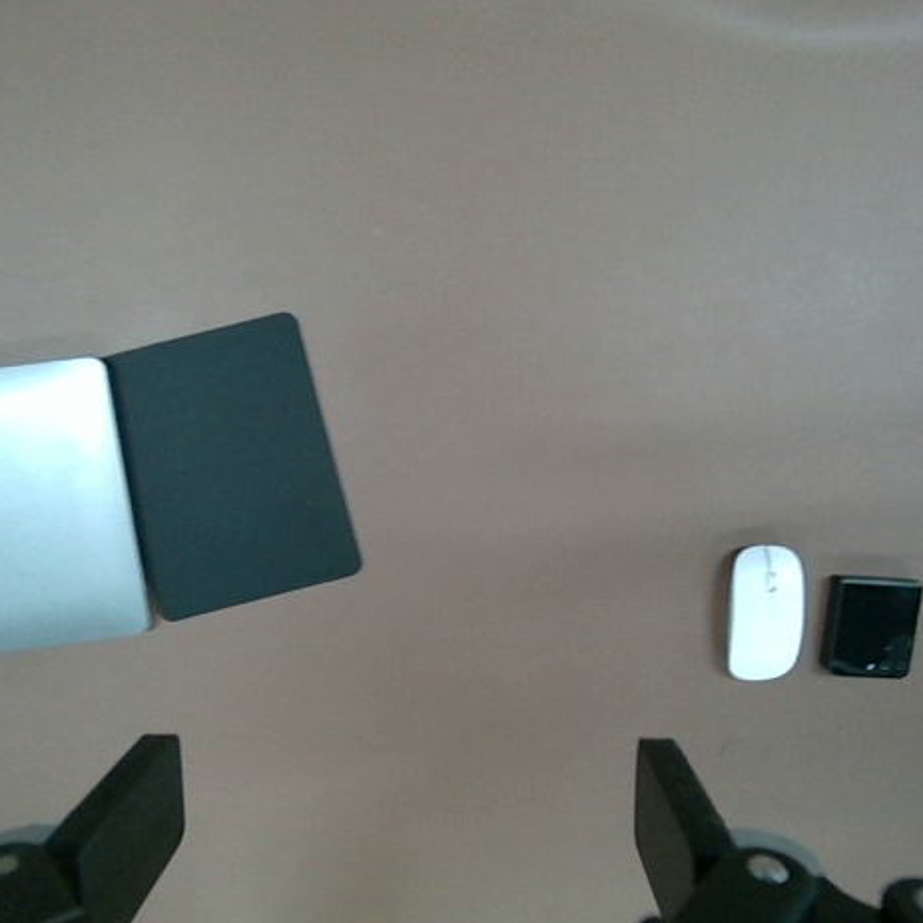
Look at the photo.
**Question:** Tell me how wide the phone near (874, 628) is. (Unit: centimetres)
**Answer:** 7.5cm.

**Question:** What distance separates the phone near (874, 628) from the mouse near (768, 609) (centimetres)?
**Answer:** 9.8cm.

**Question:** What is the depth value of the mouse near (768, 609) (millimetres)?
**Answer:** 613mm.

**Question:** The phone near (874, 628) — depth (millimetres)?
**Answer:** 630mm.

